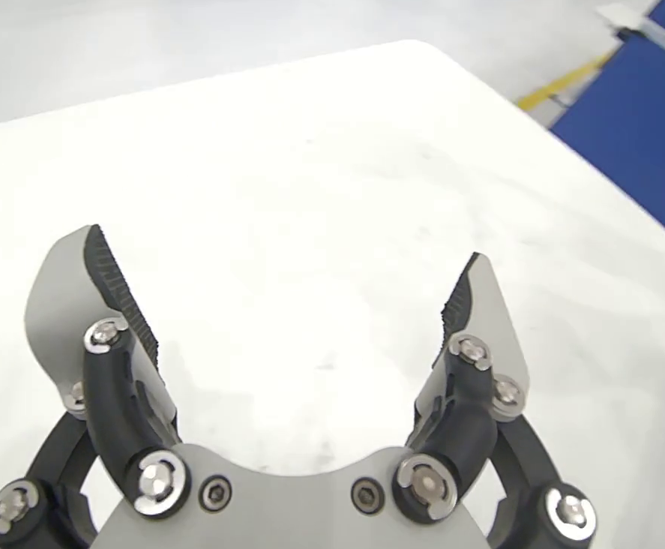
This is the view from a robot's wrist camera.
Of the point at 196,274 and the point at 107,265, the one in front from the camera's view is the point at 107,265.
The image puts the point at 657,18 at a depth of 213 cm.
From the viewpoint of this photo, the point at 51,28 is 129 cm away.
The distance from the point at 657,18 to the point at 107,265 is 332 cm.
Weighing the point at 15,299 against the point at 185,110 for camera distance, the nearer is the point at 15,299.
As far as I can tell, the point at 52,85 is 115 cm from the camera.
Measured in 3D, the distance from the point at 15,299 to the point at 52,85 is 144 cm.
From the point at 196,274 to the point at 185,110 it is 21 cm.
